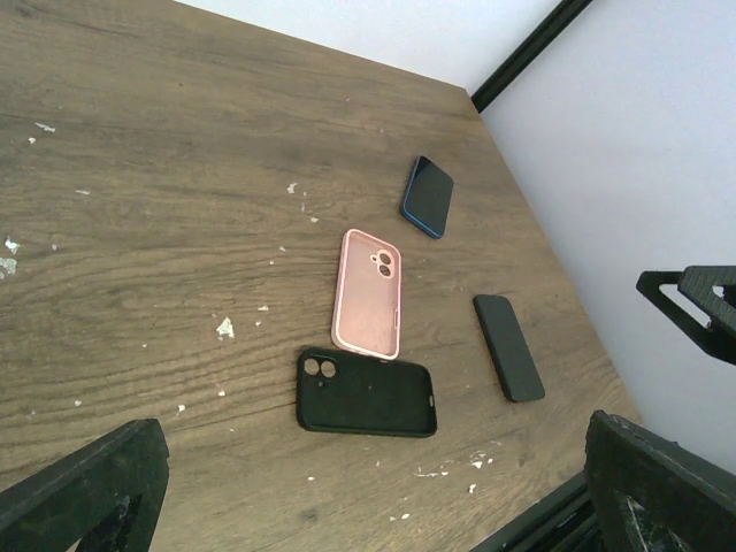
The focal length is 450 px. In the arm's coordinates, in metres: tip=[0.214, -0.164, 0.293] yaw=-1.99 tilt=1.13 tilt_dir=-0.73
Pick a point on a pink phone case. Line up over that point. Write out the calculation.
Pink phone case: pixel (366, 321)
Where the gripper would land: (143, 540)
Error right in the image ≈ 0.168 m
Error up in the image ≈ 0.213 m
Image right, in the arm's axes = (cos(yaw), sin(yaw)) = (cos(-1.99), sin(-1.99)) = (-0.407, -0.913)
Image up, in the arm's axes = (-sin(yaw), cos(yaw)) = (0.913, -0.407)
Move = error right × image right + error up × image up = 0.168 × (-0.407, -0.913) + 0.213 × (0.913, -0.407) = (0.126, -0.240) m
Goal = tip + move = (0.214, -0.164) + (0.126, -0.240) = (0.340, -0.404) m
Length of the move = √(0.126² + (-0.240)²) = 0.271 m
Lined up already (within 0.02 m)? 0.271 ≥ 0.02, so no
